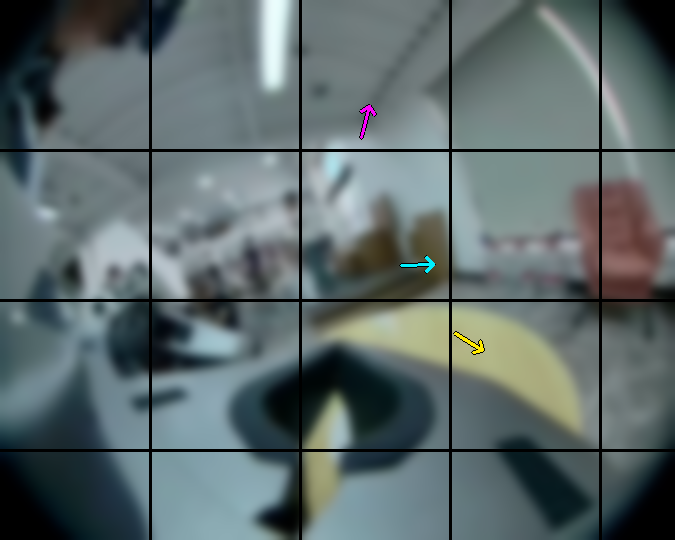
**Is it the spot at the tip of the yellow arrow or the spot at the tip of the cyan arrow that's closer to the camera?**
The spot at the tip of the yellow arrow.

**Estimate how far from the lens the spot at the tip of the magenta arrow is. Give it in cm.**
194 cm.

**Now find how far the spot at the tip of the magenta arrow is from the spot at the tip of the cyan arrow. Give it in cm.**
264 cm.

